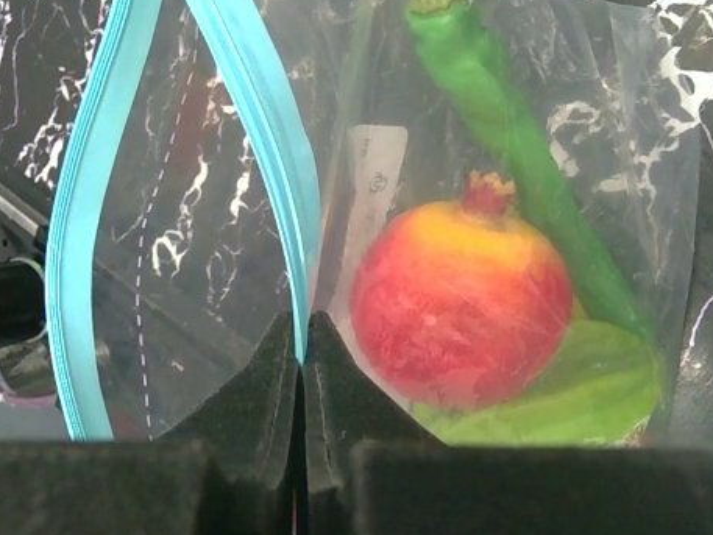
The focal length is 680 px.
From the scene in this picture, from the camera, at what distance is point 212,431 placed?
0.082 meters

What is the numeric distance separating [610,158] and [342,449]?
0.278 m

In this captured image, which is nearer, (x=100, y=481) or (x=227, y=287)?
(x=100, y=481)

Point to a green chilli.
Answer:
(498, 120)

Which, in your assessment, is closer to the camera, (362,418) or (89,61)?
(362,418)

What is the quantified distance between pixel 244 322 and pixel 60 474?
1.327 feet

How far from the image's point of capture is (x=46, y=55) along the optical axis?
1.561ft

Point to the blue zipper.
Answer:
(100,167)

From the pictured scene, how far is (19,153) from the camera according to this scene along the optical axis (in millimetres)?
507

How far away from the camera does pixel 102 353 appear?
49.0 centimetres

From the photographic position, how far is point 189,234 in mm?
441

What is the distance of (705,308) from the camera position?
0.311 meters

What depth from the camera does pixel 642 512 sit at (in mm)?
33

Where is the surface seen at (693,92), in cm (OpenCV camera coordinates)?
(14.5, -7.6, 29.9)

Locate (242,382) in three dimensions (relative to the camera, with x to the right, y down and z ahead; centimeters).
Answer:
(-1.7, 1.7, 10.1)

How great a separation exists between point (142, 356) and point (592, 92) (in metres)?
0.341

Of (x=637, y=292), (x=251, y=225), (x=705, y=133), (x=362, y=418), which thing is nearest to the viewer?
(x=362, y=418)

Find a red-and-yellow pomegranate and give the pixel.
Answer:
(459, 300)

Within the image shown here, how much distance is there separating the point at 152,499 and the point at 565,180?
1.046ft

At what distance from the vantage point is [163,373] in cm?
47.3
